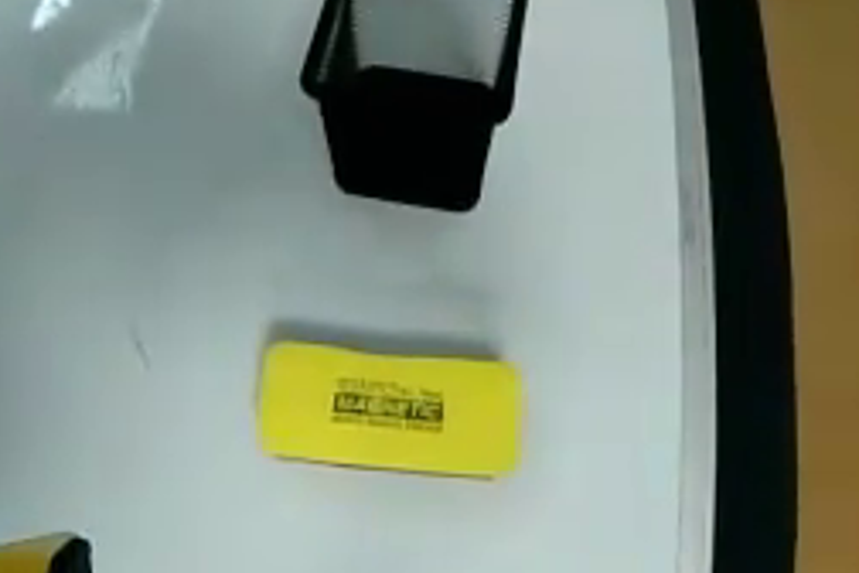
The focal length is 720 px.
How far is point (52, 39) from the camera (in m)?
0.36
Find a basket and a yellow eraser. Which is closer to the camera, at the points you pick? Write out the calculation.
Basket: at (407, 73), depth ≈ 35.0 cm
Yellow eraser: at (431, 414), depth ≈ 29.0 cm
Depths: 29.0 < 35.0
Closer: yellow eraser
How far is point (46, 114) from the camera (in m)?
0.34
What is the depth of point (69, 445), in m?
0.29
